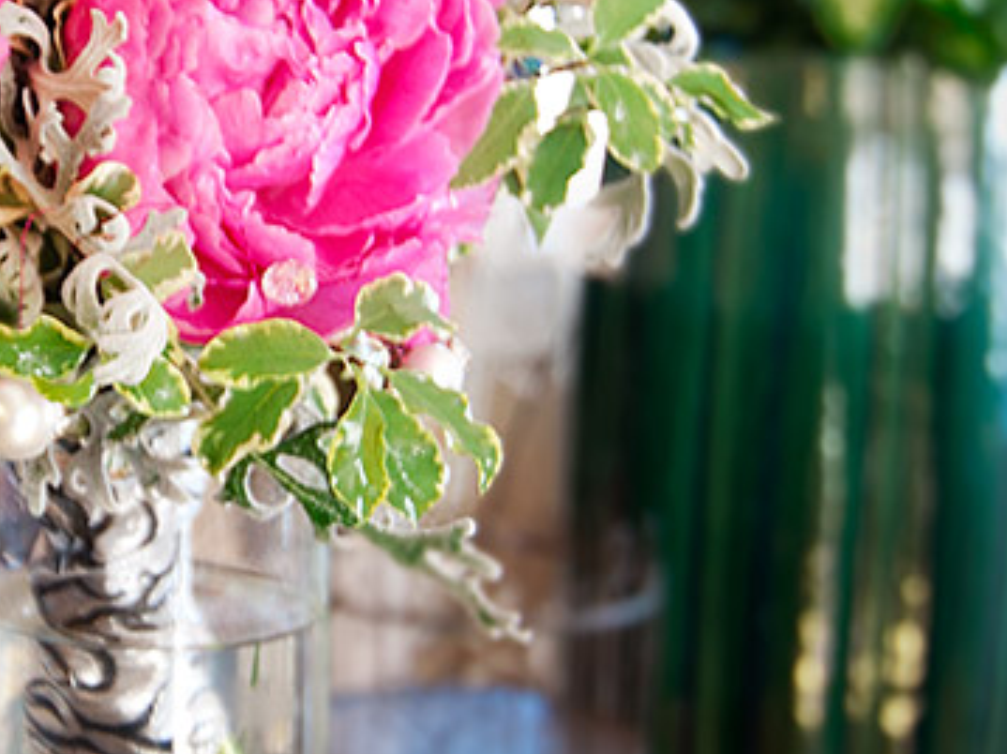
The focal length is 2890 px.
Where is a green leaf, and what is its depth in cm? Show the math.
Position in the image: (358, 457)
Opposite edges: (361, 386), (361, 521)
Size in pixels = 521 - 386 = 135 px
Real size ≈ 3.3 cm
Depth = focal length × real size / size in pixels = 2890 × 3.3 / 135 = 70.6 cm
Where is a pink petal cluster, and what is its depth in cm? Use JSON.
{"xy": [282, 68], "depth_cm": 71.2}
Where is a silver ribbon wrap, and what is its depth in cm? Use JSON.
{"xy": [116, 628], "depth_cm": 80.5}
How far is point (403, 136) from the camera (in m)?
0.724
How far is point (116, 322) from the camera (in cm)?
70.3
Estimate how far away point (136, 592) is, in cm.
80.4
